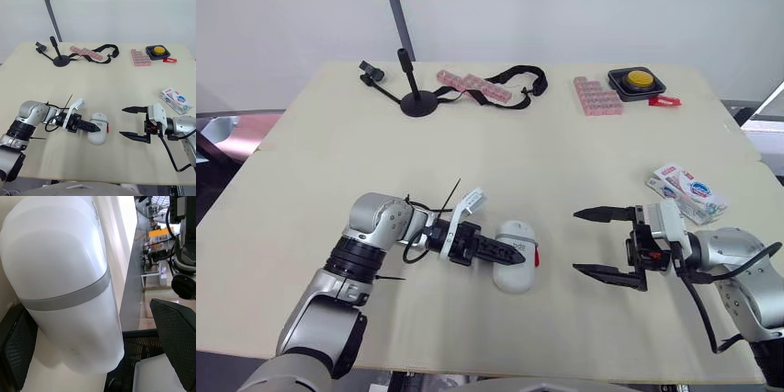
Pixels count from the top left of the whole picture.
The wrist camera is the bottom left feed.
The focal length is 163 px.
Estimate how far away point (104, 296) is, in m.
0.072
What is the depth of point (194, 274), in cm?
32.3
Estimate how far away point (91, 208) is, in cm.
6.9
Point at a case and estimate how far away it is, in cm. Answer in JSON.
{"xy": [61, 279], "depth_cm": 6.2}
